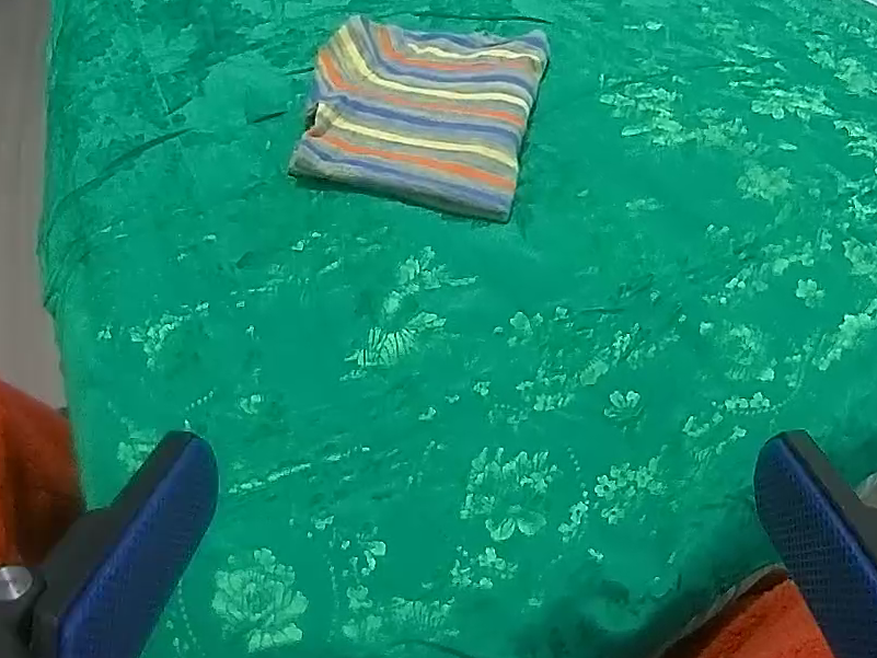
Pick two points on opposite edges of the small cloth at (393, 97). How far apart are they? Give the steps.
True size ≈ 20.7 cm
Endpoints: (313, 79), (525, 129)
Apparent size = √((525 - 313)² + (129 - 79)²) = 218 px
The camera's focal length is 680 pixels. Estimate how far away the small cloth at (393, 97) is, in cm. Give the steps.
Depth = focal length × true size / apparent size = 680 × 20.7 / 218 = 64.6 cm
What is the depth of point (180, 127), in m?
0.58
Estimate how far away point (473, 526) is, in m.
0.34
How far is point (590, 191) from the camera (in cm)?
56.2
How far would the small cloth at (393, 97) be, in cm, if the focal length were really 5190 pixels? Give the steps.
Depth = focal length × true size / apparent size = 5190 × 20.7 / 218 = 492.8 cm
